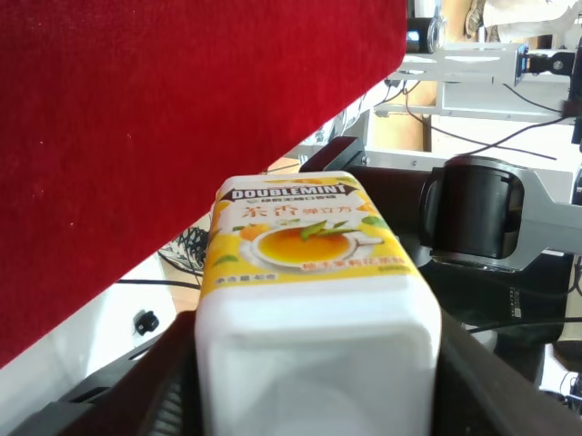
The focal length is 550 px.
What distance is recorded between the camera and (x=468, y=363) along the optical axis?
0.08 m

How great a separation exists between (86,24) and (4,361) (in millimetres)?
203

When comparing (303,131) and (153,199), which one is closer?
(153,199)

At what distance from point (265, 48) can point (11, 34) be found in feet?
0.79

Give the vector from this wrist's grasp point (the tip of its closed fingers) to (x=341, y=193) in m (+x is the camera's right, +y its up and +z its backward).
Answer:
(0.007, 0.033, -0.003)

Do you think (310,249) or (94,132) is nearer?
(310,249)

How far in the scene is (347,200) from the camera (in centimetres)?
11.9

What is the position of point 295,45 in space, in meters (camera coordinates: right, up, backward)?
(0.001, 0.168, -0.538)

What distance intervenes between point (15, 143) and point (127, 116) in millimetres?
82

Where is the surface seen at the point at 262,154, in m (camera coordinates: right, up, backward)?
(-0.030, 0.060, -0.518)

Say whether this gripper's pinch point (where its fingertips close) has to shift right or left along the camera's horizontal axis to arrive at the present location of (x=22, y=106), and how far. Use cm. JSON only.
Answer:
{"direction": "left", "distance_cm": 15.2}

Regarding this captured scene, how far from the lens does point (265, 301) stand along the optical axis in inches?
3.42

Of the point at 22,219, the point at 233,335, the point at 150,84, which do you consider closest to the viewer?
the point at 233,335

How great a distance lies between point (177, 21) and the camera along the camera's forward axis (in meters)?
0.40

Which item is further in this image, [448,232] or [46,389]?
[46,389]

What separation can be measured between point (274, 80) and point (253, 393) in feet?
1.50

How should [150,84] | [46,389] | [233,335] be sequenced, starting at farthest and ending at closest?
[46,389]
[150,84]
[233,335]

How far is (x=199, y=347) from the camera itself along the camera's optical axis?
8.7 centimetres

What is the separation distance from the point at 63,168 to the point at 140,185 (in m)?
0.06

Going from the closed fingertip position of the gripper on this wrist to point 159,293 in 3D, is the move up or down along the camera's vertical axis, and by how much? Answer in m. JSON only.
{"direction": "down", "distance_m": 0.062}

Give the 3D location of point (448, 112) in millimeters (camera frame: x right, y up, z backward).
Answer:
(390, 270, -1404)

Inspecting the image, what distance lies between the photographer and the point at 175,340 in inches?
3.65

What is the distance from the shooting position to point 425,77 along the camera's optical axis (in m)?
1.17

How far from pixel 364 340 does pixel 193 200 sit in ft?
1.21

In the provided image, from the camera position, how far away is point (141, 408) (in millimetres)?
75

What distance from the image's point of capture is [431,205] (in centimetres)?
49.4

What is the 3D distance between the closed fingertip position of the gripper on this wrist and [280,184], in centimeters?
3.9
